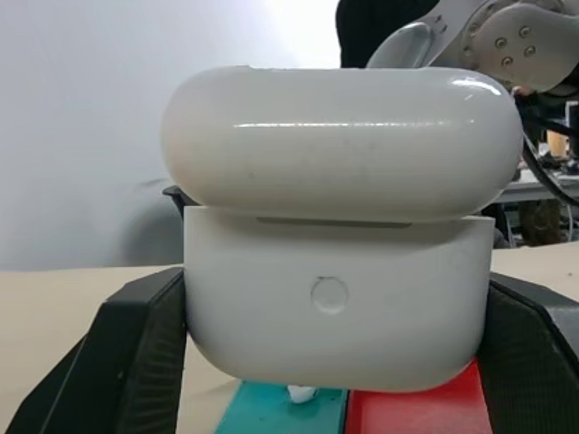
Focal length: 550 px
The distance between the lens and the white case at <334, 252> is 3.4 in.
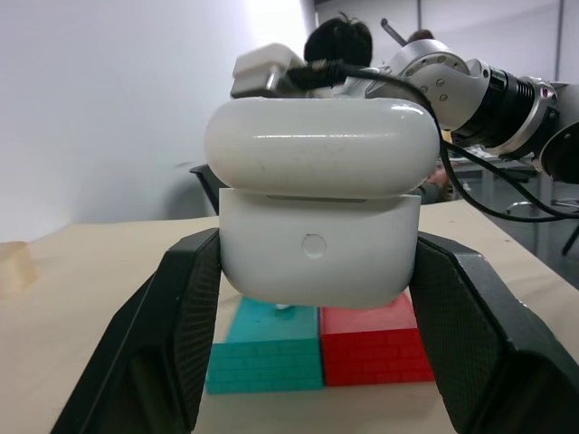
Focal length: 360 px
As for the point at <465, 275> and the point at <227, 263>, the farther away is the point at <227, 263>.
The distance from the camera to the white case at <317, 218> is 3.4 in.
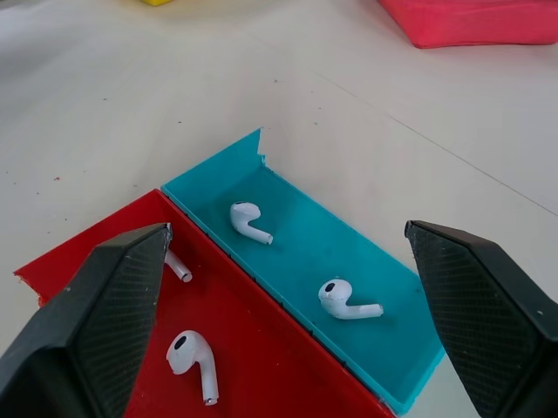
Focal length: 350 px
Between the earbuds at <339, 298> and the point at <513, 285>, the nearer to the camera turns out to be the point at <513, 285>.
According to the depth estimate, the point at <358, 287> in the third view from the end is 3.3 in from the camera.
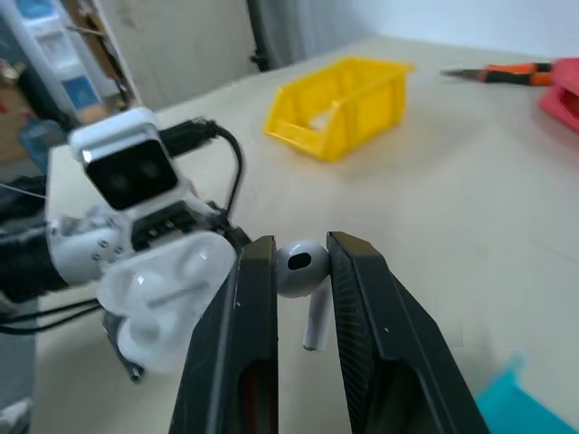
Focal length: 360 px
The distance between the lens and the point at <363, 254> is 3.1 in.
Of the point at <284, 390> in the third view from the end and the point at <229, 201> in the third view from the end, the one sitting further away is the point at <284, 390> in the third view from the end.
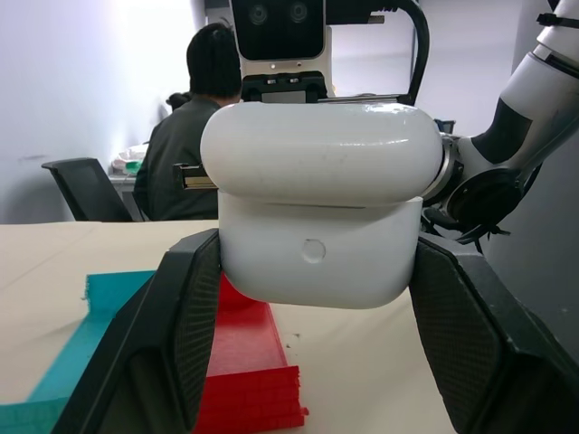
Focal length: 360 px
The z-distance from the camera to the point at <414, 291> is 3.7 in.
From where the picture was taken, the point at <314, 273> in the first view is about 3.4 in away.
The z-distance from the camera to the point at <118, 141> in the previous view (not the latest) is 7.5 in.
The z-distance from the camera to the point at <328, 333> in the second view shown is 8.6 in.
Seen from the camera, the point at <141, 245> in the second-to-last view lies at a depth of 7.9 in.
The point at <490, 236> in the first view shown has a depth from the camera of 3.4 in.
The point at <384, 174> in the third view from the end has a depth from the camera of 10.4 in.
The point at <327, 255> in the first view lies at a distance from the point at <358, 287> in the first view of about 0.3 in.
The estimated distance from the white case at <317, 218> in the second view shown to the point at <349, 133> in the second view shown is 0.8 in.
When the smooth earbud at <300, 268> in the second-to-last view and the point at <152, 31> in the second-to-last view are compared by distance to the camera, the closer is the smooth earbud at <300, 268> in the second-to-last view.
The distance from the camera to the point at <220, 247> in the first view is 3.5 in.
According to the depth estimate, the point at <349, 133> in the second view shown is 3.0 in from the camera.
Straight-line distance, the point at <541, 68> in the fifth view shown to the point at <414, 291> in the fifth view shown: 11.0 in.
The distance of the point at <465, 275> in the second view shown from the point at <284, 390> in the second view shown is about 7.8 in.
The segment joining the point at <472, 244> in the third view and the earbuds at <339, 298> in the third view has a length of 3.7 in.
